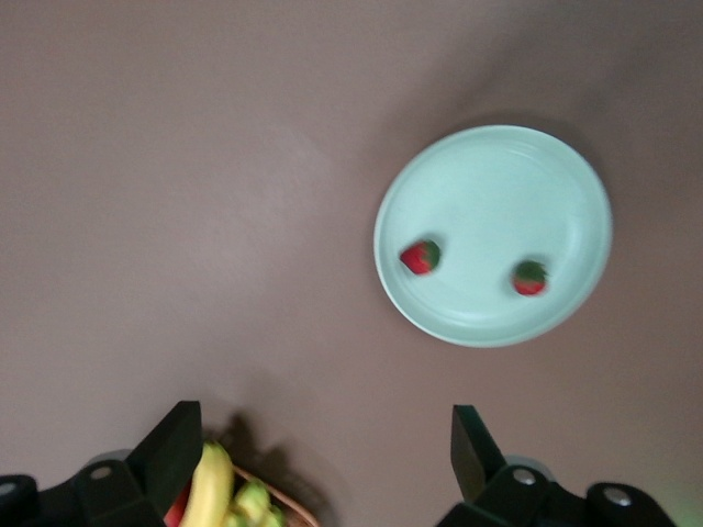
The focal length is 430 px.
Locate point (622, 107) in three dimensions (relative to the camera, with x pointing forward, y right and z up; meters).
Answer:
(0.346, 0.219, 0.132)

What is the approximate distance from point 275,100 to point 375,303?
20.9 centimetres

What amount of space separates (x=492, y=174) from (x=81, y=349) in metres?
0.47

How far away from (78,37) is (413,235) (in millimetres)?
332

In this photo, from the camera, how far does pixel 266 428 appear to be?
1.614ft

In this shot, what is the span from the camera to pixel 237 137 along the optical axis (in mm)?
376

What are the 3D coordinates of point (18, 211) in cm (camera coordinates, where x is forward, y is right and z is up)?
(41.5, -33.2, 5.6)

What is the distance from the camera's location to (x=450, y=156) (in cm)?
36.2

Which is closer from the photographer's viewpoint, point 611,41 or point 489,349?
point 611,41

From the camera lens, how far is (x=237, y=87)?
1.184ft

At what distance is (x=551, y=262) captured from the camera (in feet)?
1.29

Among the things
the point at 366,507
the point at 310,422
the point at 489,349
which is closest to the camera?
the point at 489,349

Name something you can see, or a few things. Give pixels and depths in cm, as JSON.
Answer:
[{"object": "plate", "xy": [494, 186], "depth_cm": 37.3}]

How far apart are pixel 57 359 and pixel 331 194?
0.37 metres

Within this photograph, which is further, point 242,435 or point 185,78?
point 242,435

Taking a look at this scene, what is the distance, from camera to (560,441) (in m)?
0.47

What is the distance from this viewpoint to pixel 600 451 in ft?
1.54

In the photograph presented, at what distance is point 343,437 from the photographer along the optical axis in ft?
1.60
